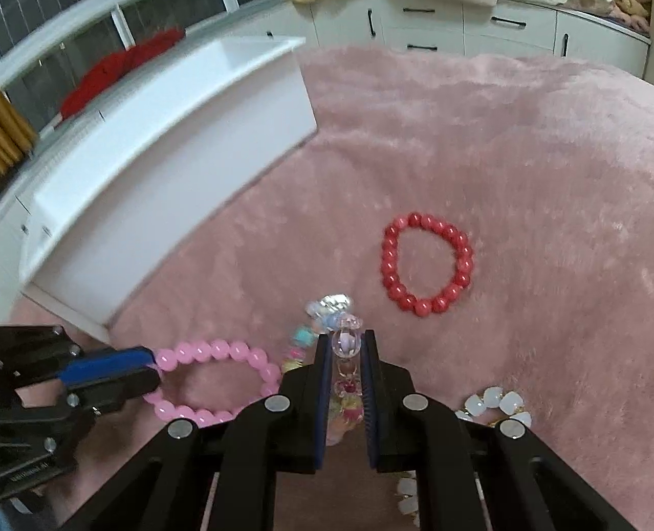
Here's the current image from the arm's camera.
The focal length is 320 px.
sensor-to-spot at (443,389) distance: 14.1 cm
measured depth of the spot at (429,158): 21.9 cm
nearest pick (the spot at (211,172), the spot at (355,266)): the spot at (355,266)
the spot at (329,345) depth value: 11.5 cm
line length the spot at (429,158) to the spot at (443,389): 16.4 cm
farther from lens, the spot at (272,369) or the spot at (161,371): the spot at (272,369)
